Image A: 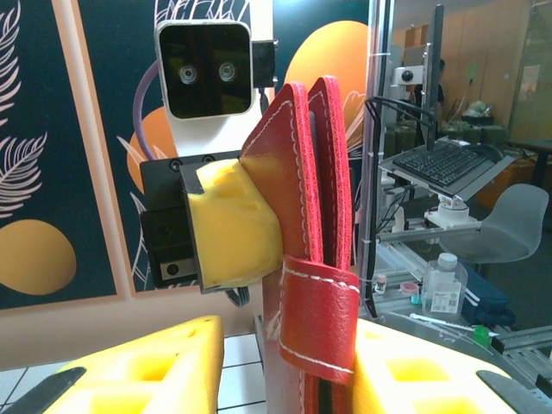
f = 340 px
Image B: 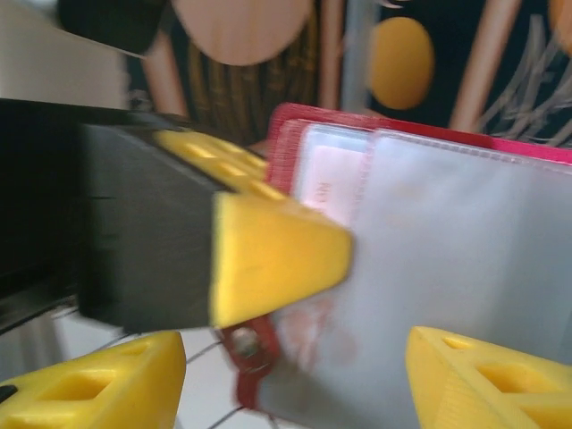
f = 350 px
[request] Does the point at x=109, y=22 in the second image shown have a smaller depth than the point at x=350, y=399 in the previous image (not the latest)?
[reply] no
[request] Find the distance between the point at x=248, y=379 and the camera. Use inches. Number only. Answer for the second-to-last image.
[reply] 27.2
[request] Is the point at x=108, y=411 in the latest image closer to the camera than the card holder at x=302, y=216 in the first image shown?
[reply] yes
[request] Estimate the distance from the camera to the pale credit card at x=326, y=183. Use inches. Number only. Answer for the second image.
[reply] 3.8
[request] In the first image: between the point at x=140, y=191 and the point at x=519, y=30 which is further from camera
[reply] point at x=519, y=30
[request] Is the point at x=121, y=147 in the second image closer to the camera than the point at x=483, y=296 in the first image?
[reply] yes
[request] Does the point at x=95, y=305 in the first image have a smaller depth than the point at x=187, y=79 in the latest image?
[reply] no
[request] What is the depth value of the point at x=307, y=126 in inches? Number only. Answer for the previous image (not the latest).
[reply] 3.1
